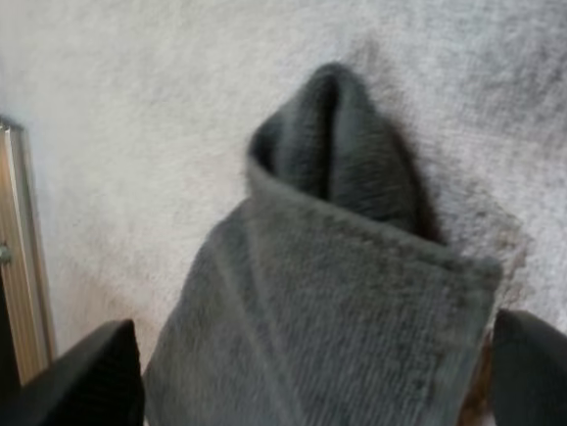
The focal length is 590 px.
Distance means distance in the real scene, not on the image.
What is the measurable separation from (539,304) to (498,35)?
8.7cm

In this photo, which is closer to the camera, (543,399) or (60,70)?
(543,399)

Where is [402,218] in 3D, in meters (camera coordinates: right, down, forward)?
(0.044, 0.002, 0.218)

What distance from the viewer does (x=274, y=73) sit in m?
0.27

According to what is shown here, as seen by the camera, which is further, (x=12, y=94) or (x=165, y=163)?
(x=12, y=94)

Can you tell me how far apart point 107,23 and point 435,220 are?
0.867 feet

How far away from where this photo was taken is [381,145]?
0.721 feet

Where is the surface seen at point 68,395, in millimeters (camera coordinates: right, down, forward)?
(-28, 24, 79)

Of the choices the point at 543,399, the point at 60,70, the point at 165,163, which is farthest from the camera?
the point at 60,70

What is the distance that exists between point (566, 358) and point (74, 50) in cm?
40.3

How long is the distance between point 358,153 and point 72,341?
386mm

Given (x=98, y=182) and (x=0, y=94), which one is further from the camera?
(x=0, y=94)

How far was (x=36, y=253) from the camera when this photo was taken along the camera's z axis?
1.743 ft

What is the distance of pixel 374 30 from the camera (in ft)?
0.75

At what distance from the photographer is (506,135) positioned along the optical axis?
0.19m

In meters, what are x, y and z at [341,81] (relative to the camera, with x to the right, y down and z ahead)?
(0.023, -0.051, 0.234)

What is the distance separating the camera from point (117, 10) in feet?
1.22

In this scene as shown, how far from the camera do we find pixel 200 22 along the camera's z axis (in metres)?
0.31

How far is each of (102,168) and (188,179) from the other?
107mm

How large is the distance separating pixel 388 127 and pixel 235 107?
9.7cm

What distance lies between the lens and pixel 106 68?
1.286ft

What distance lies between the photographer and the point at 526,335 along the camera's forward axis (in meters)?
0.10

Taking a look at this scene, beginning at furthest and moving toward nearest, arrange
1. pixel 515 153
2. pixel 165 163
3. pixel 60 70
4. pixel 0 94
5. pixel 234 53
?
pixel 0 94, pixel 60 70, pixel 165 163, pixel 234 53, pixel 515 153
